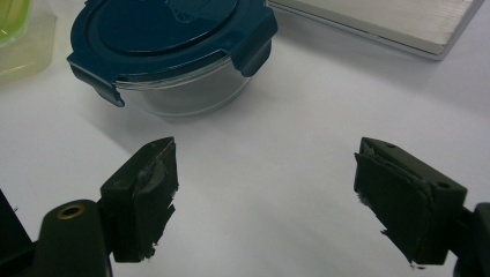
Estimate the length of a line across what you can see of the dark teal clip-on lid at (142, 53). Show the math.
True size: about 13.6 cm
Endpoints: (72, 53), (268, 53)
Size in pixels = 268 - 72 = 196 px
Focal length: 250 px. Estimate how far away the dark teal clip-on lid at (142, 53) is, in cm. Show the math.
Depth = focal length * true size / size in pixels = 250 * 13.6 / 196 = 17.3 cm
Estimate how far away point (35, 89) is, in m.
0.260
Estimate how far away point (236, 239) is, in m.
0.158
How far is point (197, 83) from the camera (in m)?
0.188
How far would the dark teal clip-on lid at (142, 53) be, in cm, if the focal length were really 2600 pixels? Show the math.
Depth = focal length * true size / size in pixels = 2600 * 13.6 / 196 = 180.4 cm
